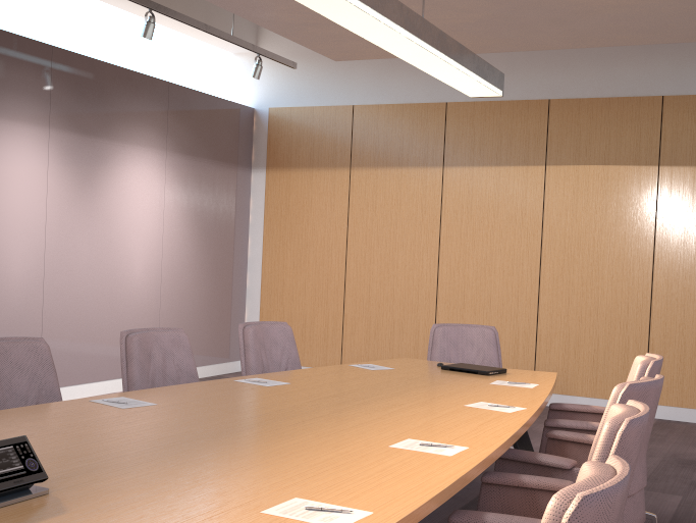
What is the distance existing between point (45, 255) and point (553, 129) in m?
4.90

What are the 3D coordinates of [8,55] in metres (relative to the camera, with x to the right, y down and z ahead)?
(-2.69, -1.63, 7.32)

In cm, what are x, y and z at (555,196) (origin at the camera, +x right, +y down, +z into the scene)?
(206, -64, 889)

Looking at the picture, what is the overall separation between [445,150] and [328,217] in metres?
1.53

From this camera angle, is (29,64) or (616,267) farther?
(616,267)

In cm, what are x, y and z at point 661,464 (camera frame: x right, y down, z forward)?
(227, 147, 642)

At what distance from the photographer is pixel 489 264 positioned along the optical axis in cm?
918

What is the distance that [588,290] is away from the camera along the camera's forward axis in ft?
28.6

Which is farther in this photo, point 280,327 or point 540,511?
point 280,327

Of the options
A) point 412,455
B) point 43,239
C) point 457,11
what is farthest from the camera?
point 43,239

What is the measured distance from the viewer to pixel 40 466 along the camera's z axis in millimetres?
2331

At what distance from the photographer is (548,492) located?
10.5 feet

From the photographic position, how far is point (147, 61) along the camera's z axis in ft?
30.5

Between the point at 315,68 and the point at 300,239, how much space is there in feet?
6.24

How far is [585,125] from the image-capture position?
8.77 metres

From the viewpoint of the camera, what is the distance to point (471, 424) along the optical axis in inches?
140

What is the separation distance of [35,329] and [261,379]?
12.5 feet

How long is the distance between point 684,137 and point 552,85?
1376mm

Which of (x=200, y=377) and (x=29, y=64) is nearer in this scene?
(x=29, y=64)

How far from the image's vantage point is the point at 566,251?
8.84 m

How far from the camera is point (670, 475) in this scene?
19.9ft

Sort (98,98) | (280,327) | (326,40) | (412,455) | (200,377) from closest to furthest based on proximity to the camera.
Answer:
(412,455)
(280,327)
(326,40)
(98,98)
(200,377)

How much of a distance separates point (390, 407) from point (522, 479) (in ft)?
2.68
